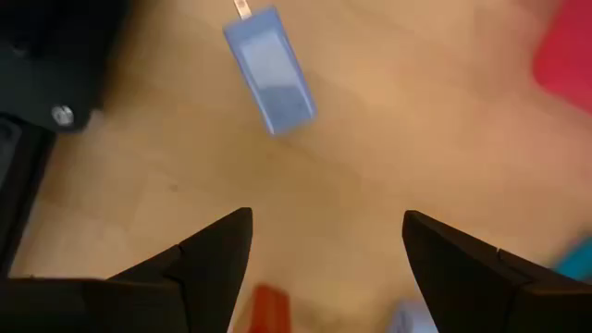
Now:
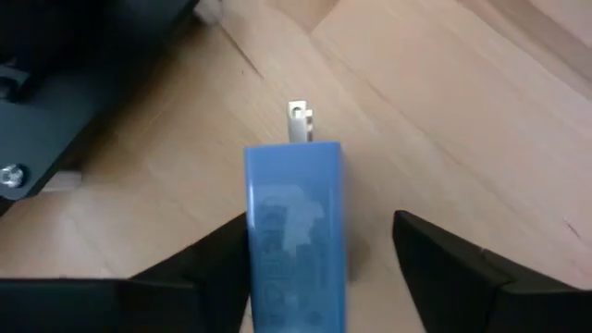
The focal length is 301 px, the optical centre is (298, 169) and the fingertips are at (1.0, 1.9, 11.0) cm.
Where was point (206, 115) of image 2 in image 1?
[187, 30]
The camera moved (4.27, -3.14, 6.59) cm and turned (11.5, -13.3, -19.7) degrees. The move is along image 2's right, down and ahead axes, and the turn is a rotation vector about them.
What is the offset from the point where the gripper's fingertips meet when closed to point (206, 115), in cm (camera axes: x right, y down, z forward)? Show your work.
Match in image 1: (187, 30)
Lens distortion: small
Without the rotation = (187, 30) rotated by (-11.5, 13.3, 19.7) degrees = (302, 87)
Disparity in x = 302 − 206 = 96 px
Pixels from centre = 302 − 298 = 4 px
Depth = (focal length × move right − pixels from centre × move ahead) / disparity = (301 × 4.27 − 4 × 6.59) / 96 = (1285.27 − 26.36) / 96 = 1258.91 / 96 = 13.1 cm
Right of the camera = (x − centre x) × depth / focal length = (206 − 298) × 13.1 / 301 = -4.0 cm
Down from the camera = (y − centre y) × depth / focal length = (115 − 169) × 13.1 / 301 = -2.4 cm
From the fingertips = (right, down, depth) − fingertips = (-4.0, -2.4, 13.1) − (1.0, 1.9, 11.0) = (-5.0, -4.3, 2.1) cm
Between the fingers? no
